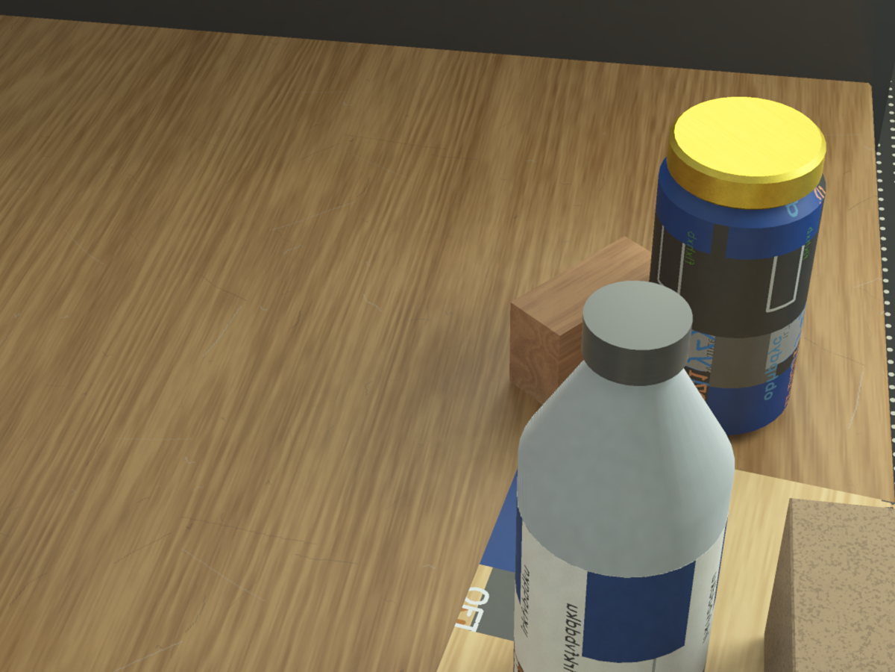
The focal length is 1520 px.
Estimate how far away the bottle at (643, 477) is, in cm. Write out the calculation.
Physical size ≈ 6.2 cm
Edges: (517, 475), (732, 479)
Apparent size = sqrt((732 - 517)^2 + (479 - 475)^2) = 215 px
Depth = focal length * physical size / apparent size = 1520 * 6.2 / 215 = 43.8 cm
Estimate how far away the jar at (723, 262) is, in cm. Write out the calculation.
Physical size ≈ 6.2 cm
Edges: (651, 250), (810, 278)
Apparent size = sqrt((810 - 651)^2 + (278 - 250)^2) = 161 px
Depth = focal length * physical size / apparent size = 1520 * 6.2 / 161 = 58.5 cm
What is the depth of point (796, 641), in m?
0.462
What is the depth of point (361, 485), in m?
0.618
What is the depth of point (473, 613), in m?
0.566
